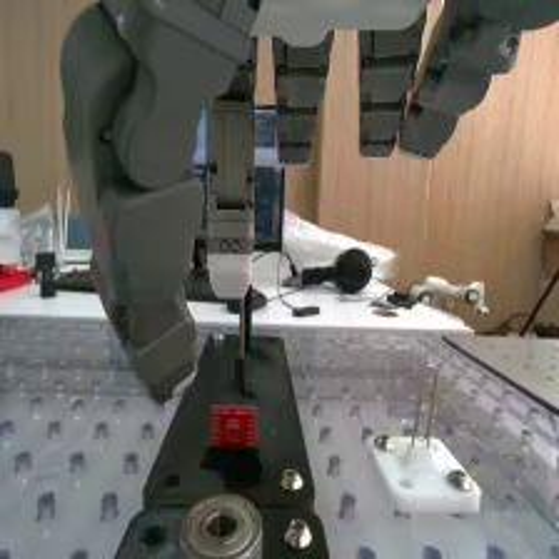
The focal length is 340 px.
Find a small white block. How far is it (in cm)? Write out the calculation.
Pixel: (415, 477)
Endpoints: (424, 442), (424, 512)
Span in the image = 512 − 442 = 70 px
Actual span ≈ 3.1 cm
Distance = focal length × actual span / span in the image = 340 × 3.1 / 70 = 15.1 cm
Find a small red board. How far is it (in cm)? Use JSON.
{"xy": [230, 425], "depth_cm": 15.0}
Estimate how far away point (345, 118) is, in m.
2.480
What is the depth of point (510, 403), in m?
0.242
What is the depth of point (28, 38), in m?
2.489
